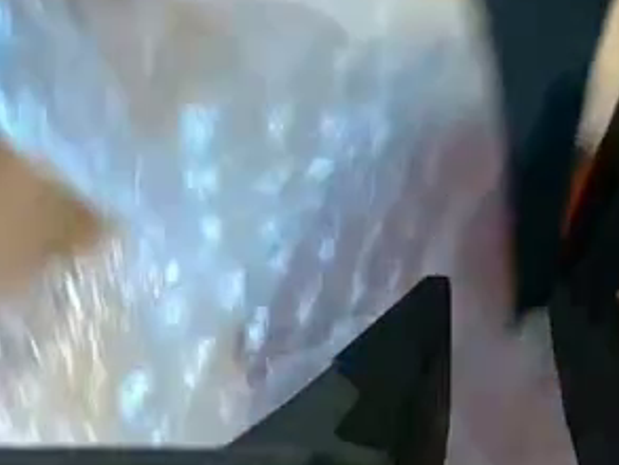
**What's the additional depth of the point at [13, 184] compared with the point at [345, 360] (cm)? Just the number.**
18.4

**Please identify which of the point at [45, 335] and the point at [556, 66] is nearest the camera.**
point at [556, 66]

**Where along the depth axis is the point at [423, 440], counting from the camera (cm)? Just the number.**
7.1

